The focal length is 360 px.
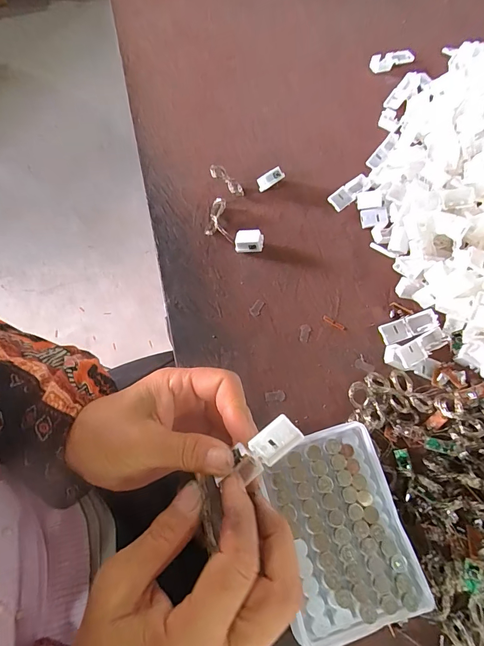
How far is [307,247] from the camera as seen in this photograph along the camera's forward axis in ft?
1.262

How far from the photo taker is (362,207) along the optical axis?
1.295 feet

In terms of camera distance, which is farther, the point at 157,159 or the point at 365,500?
the point at 157,159

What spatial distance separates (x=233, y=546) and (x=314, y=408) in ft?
0.558

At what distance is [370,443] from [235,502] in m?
0.144

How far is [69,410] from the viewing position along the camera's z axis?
0.228 m

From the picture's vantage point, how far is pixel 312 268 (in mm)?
377

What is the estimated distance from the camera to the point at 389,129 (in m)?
0.440

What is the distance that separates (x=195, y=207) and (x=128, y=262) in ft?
2.798

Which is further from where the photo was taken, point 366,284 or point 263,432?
point 366,284

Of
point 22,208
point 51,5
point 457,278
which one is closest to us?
point 457,278

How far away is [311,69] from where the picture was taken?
1.617ft

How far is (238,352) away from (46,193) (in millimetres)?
1347

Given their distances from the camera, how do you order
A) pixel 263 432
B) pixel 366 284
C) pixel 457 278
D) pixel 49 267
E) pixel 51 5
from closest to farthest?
pixel 263 432, pixel 457 278, pixel 366 284, pixel 49 267, pixel 51 5

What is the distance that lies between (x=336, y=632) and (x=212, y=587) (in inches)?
5.65

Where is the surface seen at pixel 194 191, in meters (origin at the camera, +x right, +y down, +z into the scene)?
(-0.054, -0.149, 0.408)

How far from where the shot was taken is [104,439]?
0.694 ft

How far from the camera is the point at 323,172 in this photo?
1.403ft

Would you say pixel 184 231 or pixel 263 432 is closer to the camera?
pixel 263 432

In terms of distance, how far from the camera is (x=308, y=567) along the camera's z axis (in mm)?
254

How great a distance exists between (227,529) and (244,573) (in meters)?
0.020

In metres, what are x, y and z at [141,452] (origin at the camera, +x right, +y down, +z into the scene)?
(-0.057, 0.074, 0.205)

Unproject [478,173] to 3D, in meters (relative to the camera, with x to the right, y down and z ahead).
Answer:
(0.238, -0.150, 0.361)
